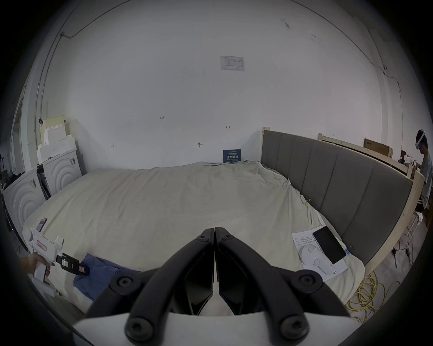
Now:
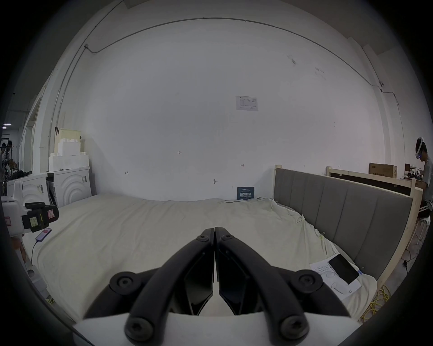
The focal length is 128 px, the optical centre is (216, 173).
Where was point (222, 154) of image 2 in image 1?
[206, 116]
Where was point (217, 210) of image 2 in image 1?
[201, 173]
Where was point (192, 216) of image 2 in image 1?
[175, 181]
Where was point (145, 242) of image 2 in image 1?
[127, 211]
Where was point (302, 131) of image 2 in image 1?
[293, 94]
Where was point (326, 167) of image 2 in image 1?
[318, 134]
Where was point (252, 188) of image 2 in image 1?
[239, 150]
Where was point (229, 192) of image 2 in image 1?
[215, 155]
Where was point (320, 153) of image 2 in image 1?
[313, 118]
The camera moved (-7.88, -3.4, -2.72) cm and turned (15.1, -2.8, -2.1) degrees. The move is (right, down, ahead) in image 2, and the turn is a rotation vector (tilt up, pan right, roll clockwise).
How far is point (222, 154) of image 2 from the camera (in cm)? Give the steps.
Same point in image 1: (206, 116)
Lens distortion: small
Without the rotation = (206, 116) rotated by (-15.1, 2.8, 2.1) degrees = (214, 153)
Disparity in x = 214 − 222 = -8 px, too small to triangulate
Depth ≈ 121.7 cm
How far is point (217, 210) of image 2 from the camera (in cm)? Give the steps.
Same point in image 1: (201, 173)
Lens distortion: small
Without the rotation = (201, 173) rotated by (-15.1, 2.8, 2.1) degrees = (206, 207)
Disparity in x = 206 − 217 = -11 px
Pixels from centre = 206 − 216 = -10 px
Depth = (focal length × move right − pixels from centre × move ahead) ÷ disparity = (128 × (-7.88) − (-10) × (-2.72)) ÷ (-11) = (-1008.64 − 27.2) ÷ (-11) = -1035.84 ÷ (-11) = 94.2 cm
